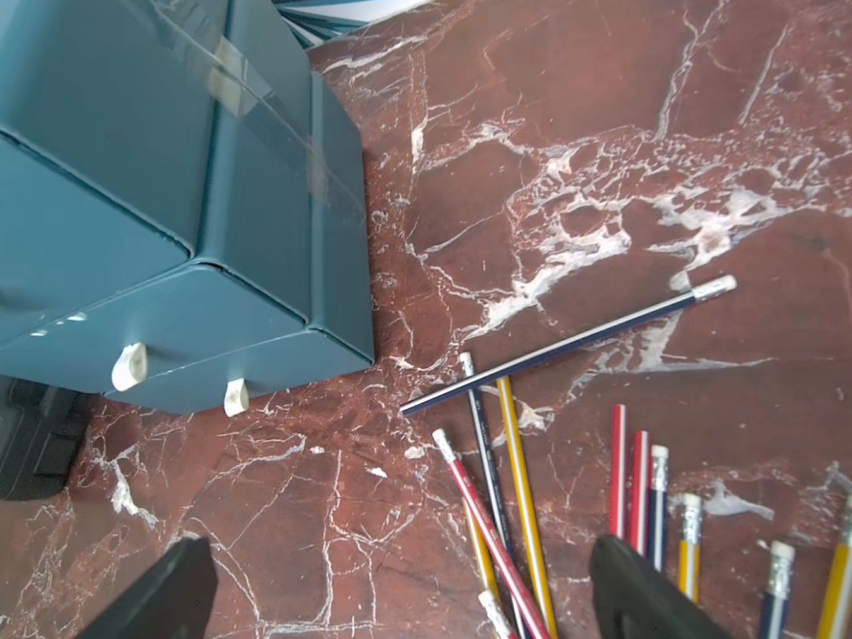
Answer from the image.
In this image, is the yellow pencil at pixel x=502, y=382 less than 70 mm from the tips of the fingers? Nope.
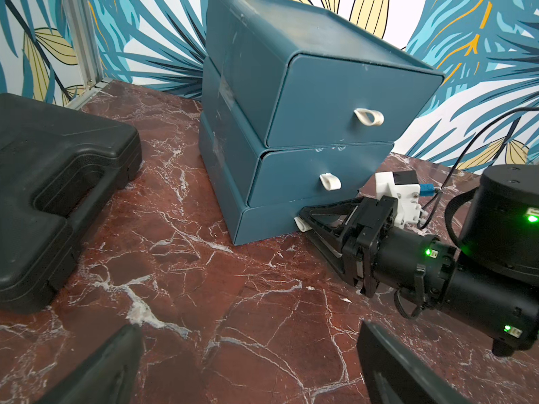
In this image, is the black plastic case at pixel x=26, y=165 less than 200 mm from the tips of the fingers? Nope.
